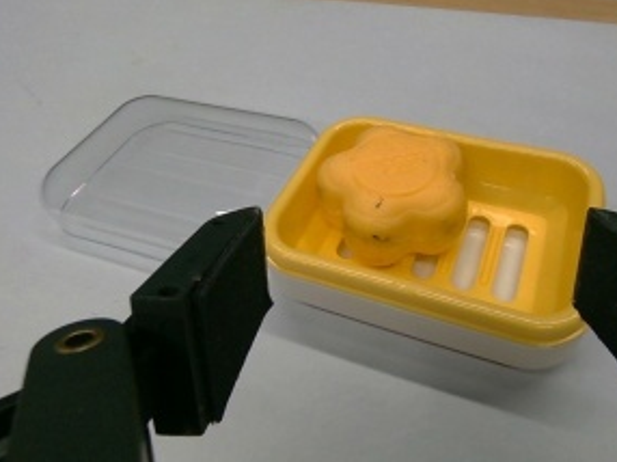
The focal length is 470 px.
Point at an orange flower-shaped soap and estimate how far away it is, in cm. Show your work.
Location: (389, 193)
Edges: (326, 210), (460, 176)
Size in the image = sqrt((460 - 326)^2 + (210 - 176)^2) = 138 px
Physical size ≈ 5.6 cm
Depth = focal length * physical size / size in the image = 470 * 5.6 / 138 = 19.1 cm
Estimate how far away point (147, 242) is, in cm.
23.1
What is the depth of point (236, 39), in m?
0.357
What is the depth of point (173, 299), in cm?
6.5
